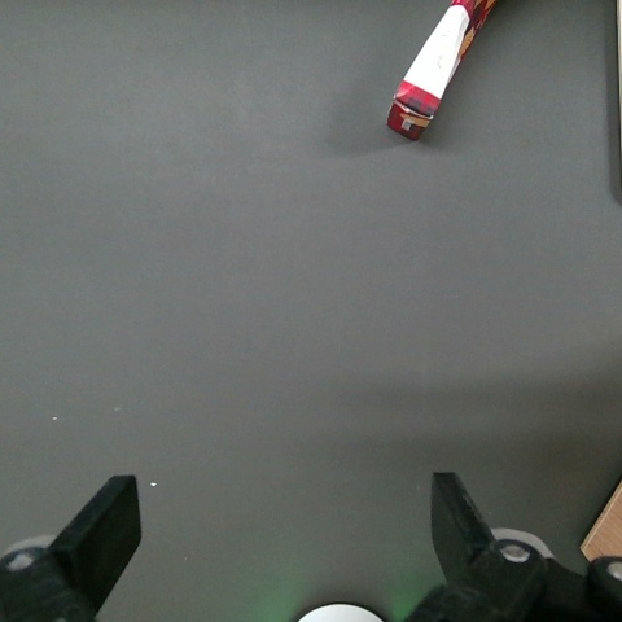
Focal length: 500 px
1. Sideways, where's the box at column 439, row 66 compared to the fingertips? Reply in plain English.
Around 12.3 centimetres to the right.
2. How far is the box at column 439, row 66 from me, looking through this camera? Reply in plain English.
Depth: 45.1 centimetres.
3. What's the vertical misalignment between the gripper heading and the box at column 439, row 66, seen in the wrist cam? Reply in plain English.
Move 22.7 centimetres up.
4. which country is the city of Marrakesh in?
Morocco
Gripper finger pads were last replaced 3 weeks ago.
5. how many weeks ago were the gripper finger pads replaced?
They were replaced 3 weeks ago.
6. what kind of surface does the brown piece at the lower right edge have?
wood-like grain
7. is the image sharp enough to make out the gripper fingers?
Yes, the gripper fingers are clear enough to make out.
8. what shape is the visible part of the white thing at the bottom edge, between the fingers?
a rounded dome
